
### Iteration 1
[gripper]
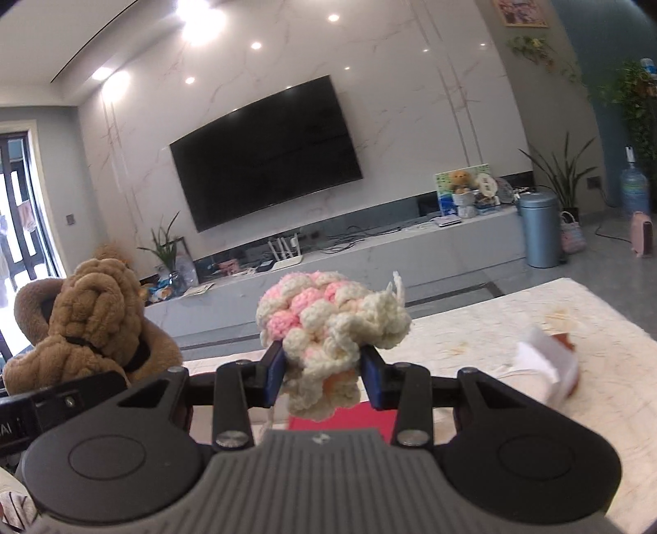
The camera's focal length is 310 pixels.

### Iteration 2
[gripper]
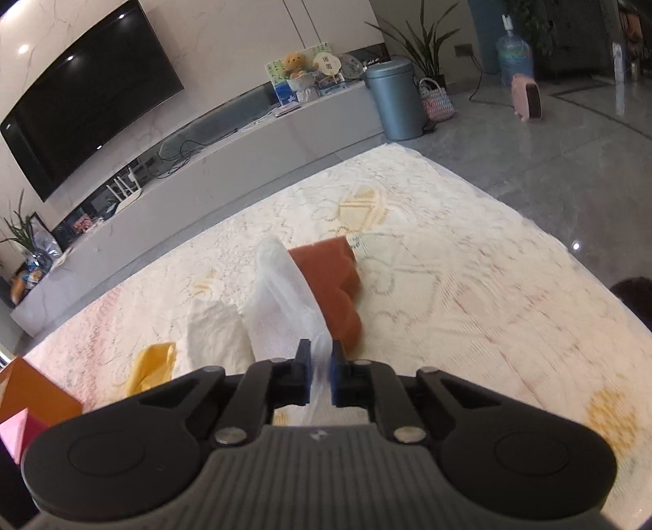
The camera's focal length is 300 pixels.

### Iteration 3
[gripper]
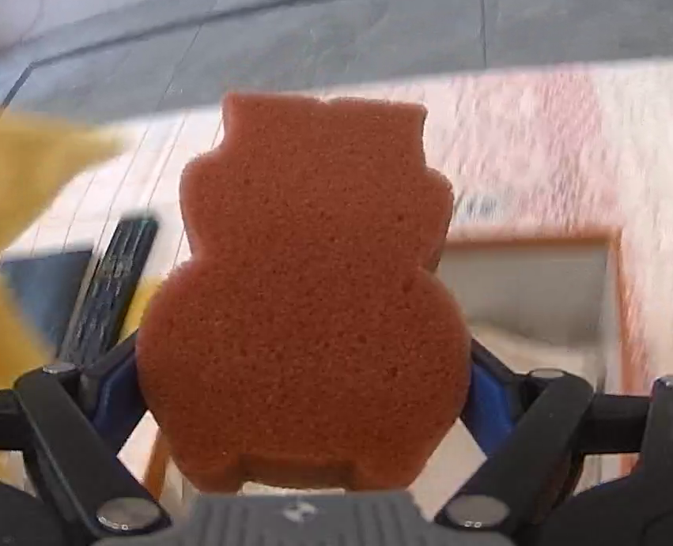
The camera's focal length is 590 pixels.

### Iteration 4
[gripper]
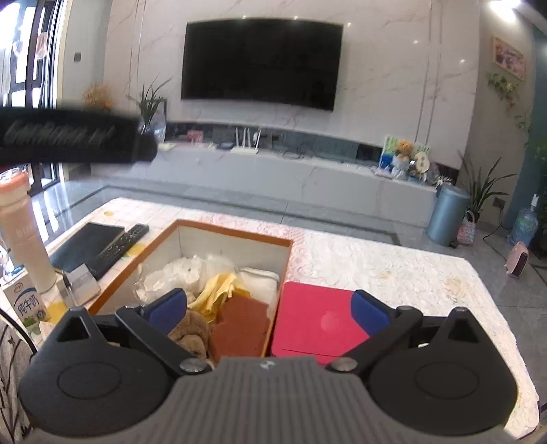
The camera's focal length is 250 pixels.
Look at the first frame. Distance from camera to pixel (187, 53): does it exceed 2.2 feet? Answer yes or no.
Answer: Yes.
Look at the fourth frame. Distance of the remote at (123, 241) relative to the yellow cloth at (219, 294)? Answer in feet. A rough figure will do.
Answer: Approximately 1 foot.
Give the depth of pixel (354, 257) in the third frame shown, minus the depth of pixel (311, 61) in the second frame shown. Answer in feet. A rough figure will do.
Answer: -4 feet.
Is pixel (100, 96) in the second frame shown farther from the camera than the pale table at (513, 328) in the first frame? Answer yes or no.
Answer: Yes.
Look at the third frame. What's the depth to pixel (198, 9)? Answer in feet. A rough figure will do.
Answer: Approximately 5 feet.
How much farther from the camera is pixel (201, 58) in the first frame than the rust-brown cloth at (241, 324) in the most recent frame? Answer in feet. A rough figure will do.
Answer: 4 feet.
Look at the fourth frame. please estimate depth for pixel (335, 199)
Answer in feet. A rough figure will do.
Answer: Approximately 6 feet.
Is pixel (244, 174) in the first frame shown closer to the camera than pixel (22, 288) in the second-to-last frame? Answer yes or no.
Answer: No.
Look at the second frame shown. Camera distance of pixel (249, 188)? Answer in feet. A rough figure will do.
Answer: Approximately 5 feet.
